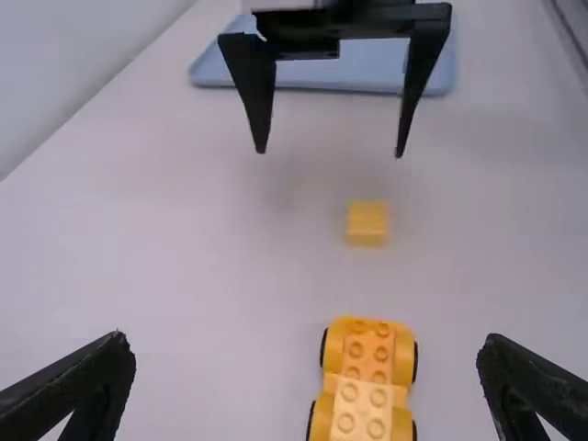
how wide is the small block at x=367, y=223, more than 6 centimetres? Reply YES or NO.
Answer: NO
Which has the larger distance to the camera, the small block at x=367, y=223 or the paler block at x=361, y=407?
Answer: the small block
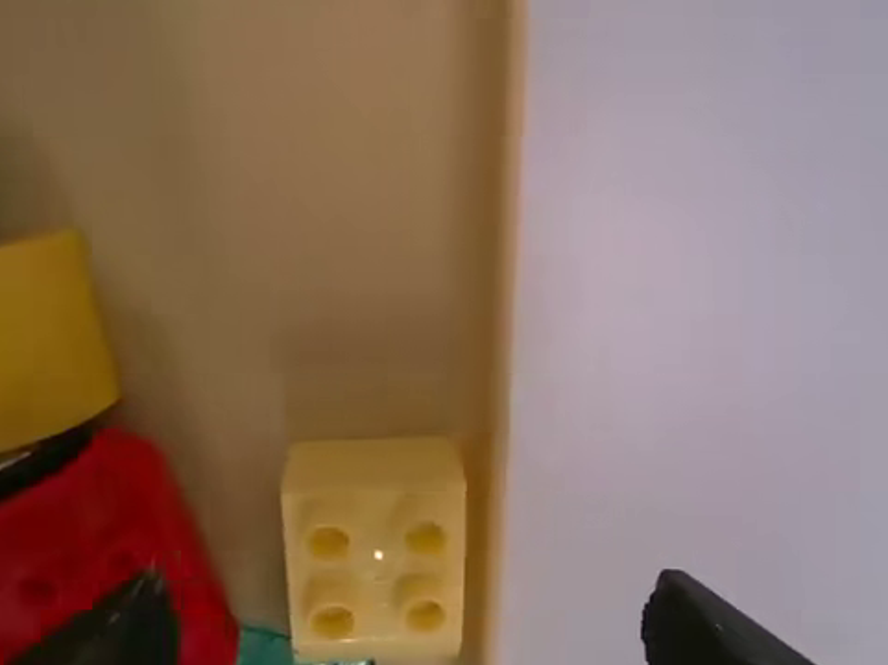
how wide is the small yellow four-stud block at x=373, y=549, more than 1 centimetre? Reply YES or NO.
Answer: YES
